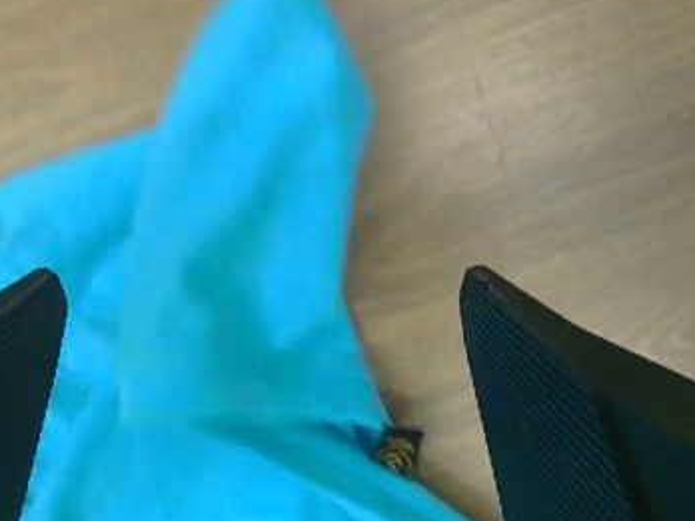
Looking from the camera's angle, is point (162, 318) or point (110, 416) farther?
point (110, 416)

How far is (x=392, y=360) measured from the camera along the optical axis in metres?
0.29

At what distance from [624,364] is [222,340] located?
0.19 metres

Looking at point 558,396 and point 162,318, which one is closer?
point 558,396

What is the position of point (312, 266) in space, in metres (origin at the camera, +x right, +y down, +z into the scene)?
(-0.012, 0.002, 0.273)

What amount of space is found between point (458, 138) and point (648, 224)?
2.88 inches

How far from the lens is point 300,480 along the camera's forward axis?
0.29 m

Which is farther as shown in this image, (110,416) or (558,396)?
(110,416)

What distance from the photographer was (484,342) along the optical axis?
5.47 inches

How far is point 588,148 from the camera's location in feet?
0.92

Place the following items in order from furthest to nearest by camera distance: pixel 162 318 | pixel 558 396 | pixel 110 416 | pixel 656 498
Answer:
pixel 110 416 > pixel 162 318 > pixel 558 396 > pixel 656 498

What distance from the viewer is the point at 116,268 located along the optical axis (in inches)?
11.48

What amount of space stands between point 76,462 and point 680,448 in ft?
0.90

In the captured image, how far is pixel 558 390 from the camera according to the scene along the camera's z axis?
0.10 metres

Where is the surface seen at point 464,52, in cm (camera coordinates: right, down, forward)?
(4.2, -7.4, 27.7)

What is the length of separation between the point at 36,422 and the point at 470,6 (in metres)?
0.21

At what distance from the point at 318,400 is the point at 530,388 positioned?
17.6 centimetres

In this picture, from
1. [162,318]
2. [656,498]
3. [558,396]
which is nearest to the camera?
[656,498]

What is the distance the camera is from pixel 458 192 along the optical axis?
285 mm

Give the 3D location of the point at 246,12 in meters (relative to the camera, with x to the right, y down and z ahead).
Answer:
(-0.033, -0.081, 0.249)

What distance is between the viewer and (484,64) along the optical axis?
278 mm

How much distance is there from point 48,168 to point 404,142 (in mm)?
133

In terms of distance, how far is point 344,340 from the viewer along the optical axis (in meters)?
0.28
